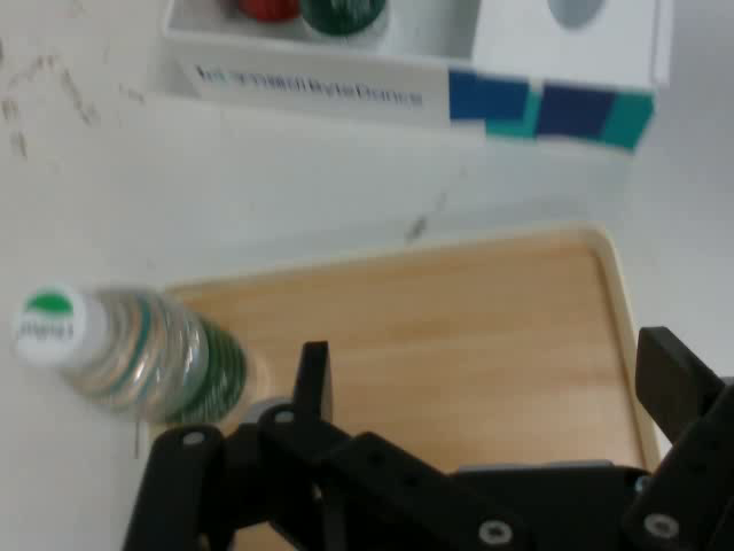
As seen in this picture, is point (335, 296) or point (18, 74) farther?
point (18, 74)

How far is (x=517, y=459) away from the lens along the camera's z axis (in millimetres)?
404

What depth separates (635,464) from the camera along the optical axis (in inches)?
15.60

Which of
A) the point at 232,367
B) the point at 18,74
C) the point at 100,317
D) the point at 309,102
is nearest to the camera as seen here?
the point at 100,317

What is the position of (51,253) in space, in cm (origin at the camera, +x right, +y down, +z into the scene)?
(-21.9, -1.5, 48.4)

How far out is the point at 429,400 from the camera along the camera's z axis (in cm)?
41.9

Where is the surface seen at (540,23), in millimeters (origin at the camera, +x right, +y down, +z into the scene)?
(98, -142, 395)

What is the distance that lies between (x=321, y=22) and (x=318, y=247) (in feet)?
0.468

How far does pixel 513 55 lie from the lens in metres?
0.392

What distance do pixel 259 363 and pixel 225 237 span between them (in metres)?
0.094

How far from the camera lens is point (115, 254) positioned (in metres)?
0.478

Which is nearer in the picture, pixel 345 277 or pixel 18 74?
pixel 345 277

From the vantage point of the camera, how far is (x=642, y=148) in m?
0.446

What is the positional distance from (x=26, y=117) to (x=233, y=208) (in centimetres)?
17.6

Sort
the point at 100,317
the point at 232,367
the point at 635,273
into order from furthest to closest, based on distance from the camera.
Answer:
the point at 635,273, the point at 232,367, the point at 100,317

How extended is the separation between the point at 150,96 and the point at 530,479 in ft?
1.513

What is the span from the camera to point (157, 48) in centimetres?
51.4

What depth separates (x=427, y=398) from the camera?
42.0cm

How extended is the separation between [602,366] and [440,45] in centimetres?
24.0

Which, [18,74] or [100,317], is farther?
[18,74]

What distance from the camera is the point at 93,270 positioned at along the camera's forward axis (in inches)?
18.79

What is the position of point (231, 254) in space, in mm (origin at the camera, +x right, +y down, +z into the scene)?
(-92, -14, 468)

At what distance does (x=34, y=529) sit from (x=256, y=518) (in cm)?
36.3
